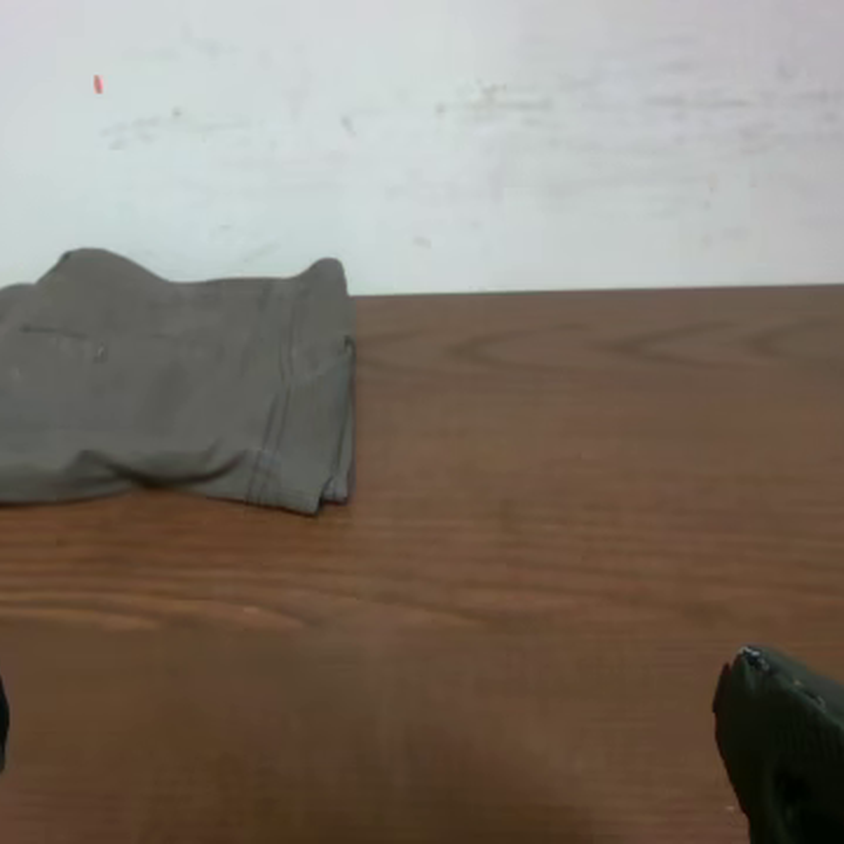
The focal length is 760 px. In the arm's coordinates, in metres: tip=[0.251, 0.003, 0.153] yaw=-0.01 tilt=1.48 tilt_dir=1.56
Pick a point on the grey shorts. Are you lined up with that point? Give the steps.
Grey shorts: pixel (101, 388)
Spot straight below the gripper: below the picture
Gap right in the picture ~ -0.151 m
Gap up in the picture ~ 0.322 m
Picture right, in the arm's axes = (cos(yaw), sin(yaw)) = (cos(-0.01), sin(-0.01)) = (1.000, -0.010)
Picture up, in the arm's axes = (-sin(yaw), cos(yaw)) = (0.010, 1.000)
Move = gap right * picture right + gap up * picture up = -0.151 * (1.000, -0.010) + 0.322 * (0.010, 1.000) = (-0.148, 0.324) m
Target = tip + move = (0.251, 0.003) + (-0.148, 0.324) = (0.103, 0.327) m
Distance to move = sqrt((-0.148)**2 + 0.324**2) = 0.356 m
Lined up (within 0.02 m)? 0.356 >= 0.02, so no
